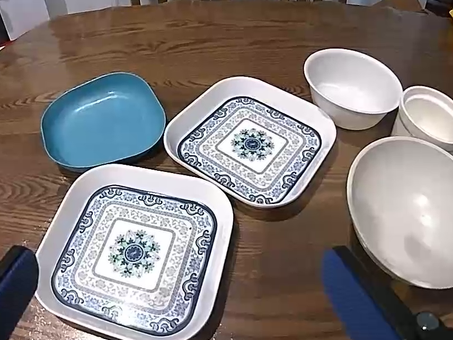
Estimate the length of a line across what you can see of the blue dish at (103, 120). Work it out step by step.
Physical size ≈ 13.2 cm
Opposite edges: (44, 146), (160, 102)
Apparent size = √((160 − 44)² + (146 − 102)²) = 124 px
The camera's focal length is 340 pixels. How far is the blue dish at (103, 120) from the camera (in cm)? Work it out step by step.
Distance = focal length × physical size / apparent size = 340 × 13.2 / 124 = 36.2 cm
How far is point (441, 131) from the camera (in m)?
0.264
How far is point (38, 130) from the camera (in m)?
0.358
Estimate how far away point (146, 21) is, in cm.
51.1
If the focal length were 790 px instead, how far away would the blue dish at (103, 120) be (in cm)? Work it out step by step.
Distance = focal length × physical size / apparent size = 790 × 13.2 / 124 = 84.1 cm
